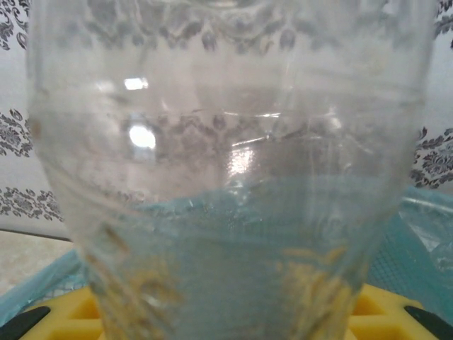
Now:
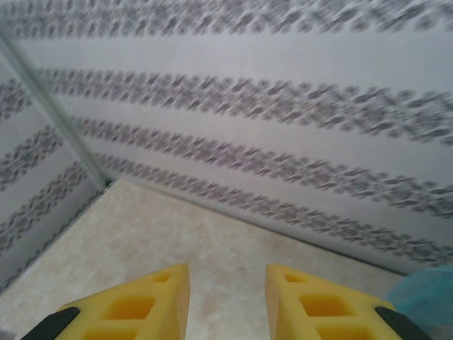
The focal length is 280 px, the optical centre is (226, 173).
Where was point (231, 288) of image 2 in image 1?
out of view
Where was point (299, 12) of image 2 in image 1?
out of view
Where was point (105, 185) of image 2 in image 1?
out of view
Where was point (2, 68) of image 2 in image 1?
out of view
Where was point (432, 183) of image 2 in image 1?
[220, 121]
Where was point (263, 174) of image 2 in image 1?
[26, 154]
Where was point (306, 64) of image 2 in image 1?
out of view
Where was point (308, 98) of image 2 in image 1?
out of view
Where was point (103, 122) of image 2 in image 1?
out of view
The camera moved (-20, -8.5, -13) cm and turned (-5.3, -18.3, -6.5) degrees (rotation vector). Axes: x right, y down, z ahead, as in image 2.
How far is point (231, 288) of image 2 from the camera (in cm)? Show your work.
Same point in image 1: out of view, so can't triangulate
Depth by eye ~ 57.2 cm
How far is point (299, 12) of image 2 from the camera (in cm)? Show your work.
Same point in image 1: out of view, so can't triangulate
Depth by eye ~ 31.4 cm
